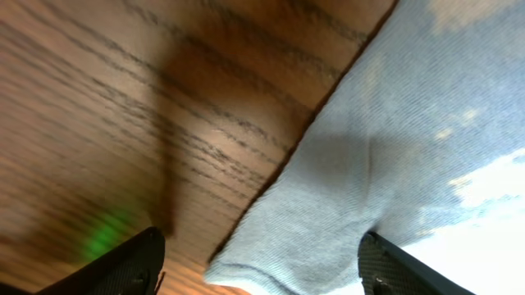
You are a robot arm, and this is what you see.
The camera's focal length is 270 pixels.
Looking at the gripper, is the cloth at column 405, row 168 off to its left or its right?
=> right
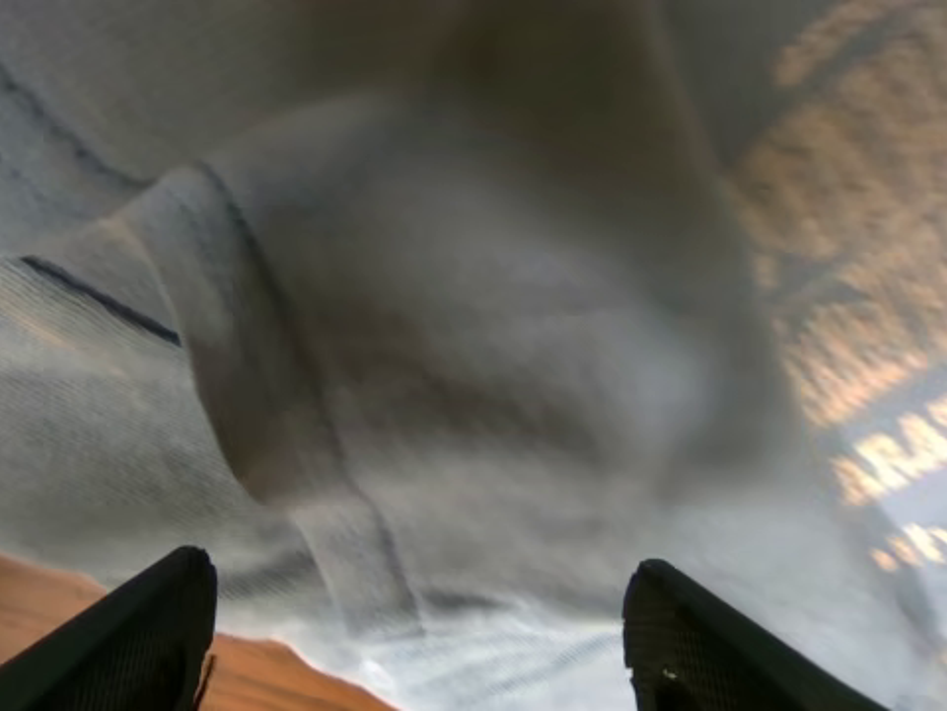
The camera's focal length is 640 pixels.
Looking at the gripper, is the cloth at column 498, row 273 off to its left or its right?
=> right
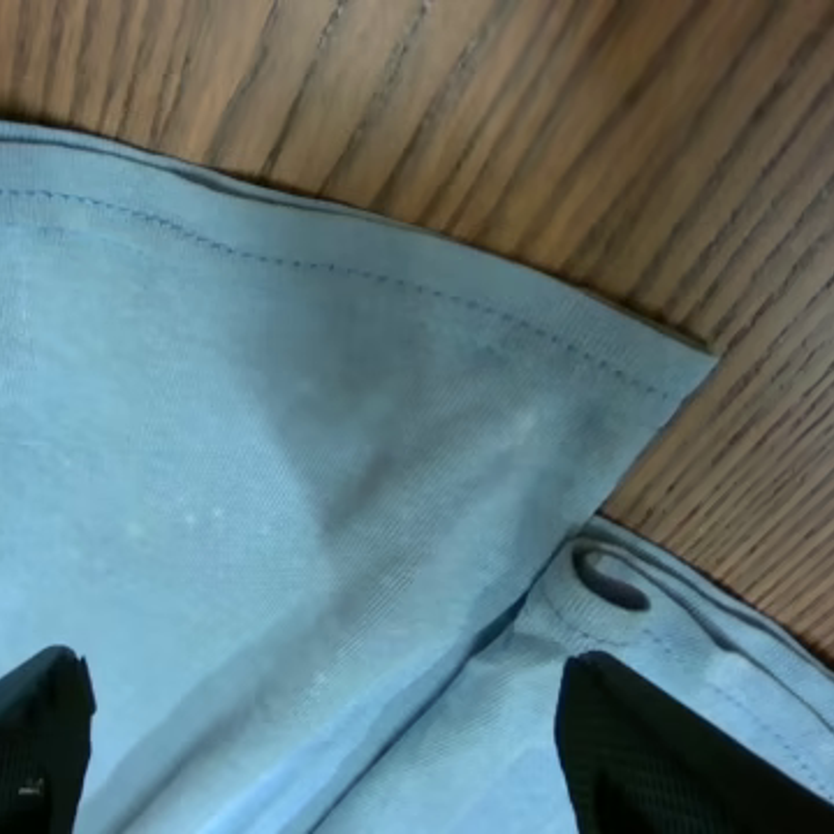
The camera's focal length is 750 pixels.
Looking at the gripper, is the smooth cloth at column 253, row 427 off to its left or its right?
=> left
